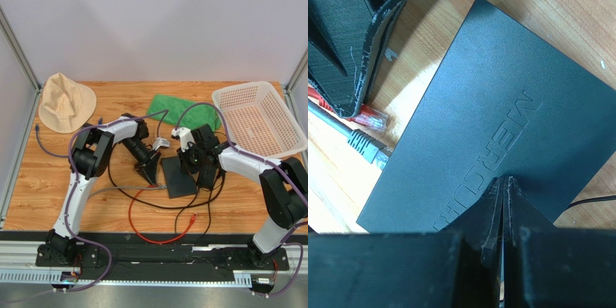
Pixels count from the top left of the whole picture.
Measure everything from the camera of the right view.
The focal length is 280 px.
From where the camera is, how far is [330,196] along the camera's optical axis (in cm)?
23.2

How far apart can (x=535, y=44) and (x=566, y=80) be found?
0.023 m

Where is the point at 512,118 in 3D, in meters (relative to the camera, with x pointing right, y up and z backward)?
(0.027, 0.018, -0.141)

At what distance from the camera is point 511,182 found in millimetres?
135

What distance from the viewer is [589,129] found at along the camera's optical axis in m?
0.129

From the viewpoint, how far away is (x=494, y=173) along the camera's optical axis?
152mm

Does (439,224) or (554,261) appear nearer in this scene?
(554,261)

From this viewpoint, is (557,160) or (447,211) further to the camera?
(447,211)

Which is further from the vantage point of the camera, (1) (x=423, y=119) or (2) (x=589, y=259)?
(1) (x=423, y=119)

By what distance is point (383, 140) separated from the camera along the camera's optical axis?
0.665 feet

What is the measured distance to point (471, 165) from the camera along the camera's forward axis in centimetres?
15.5

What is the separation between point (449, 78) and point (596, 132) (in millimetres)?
81

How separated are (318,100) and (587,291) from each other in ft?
0.724

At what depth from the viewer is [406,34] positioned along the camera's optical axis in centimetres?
17.8

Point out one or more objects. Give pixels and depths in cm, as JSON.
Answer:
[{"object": "grey plug", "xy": [367, 144], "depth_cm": 18.8}]

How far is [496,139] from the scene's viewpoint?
0.147 meters

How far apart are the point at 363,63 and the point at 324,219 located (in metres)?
0.147

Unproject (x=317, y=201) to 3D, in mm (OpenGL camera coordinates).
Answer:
(-114, -38, -238)
